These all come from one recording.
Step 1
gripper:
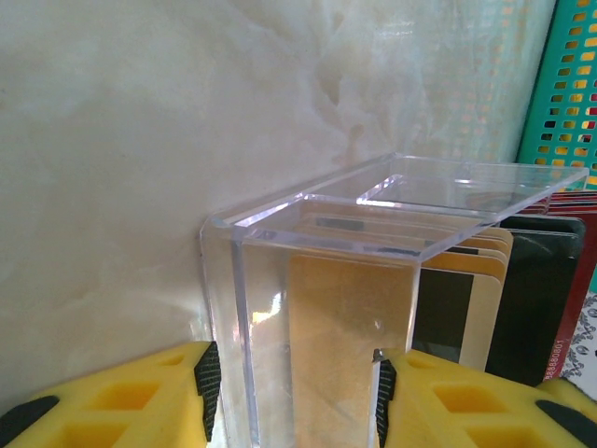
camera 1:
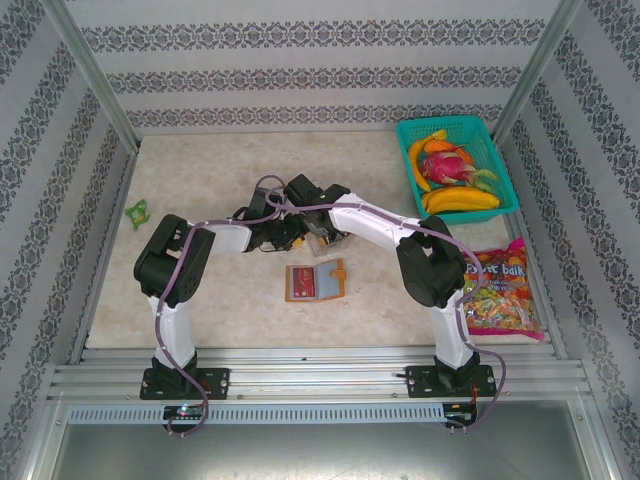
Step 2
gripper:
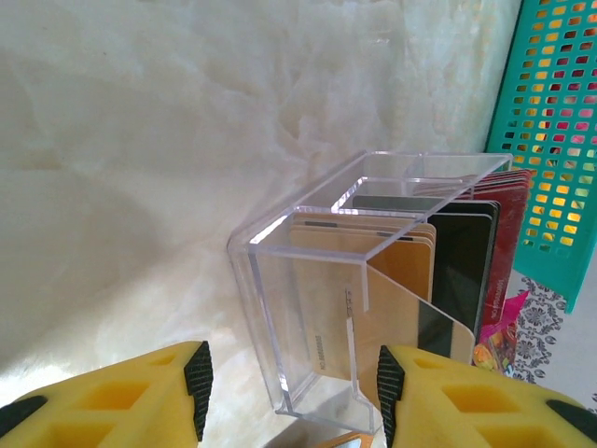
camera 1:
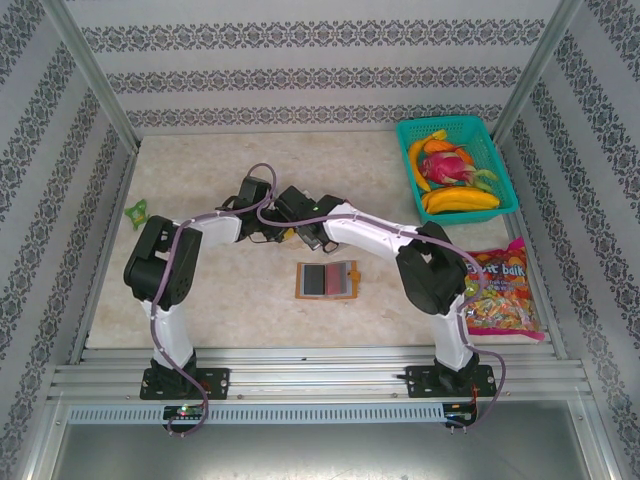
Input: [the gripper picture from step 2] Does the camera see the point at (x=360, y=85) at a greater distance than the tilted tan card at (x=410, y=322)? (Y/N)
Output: Y
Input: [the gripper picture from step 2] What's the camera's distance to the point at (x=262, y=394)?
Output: 173 millimetres
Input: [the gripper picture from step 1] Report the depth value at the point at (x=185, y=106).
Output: 76 millimetres
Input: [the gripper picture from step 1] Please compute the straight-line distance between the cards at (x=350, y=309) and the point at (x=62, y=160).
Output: 74 millimetres
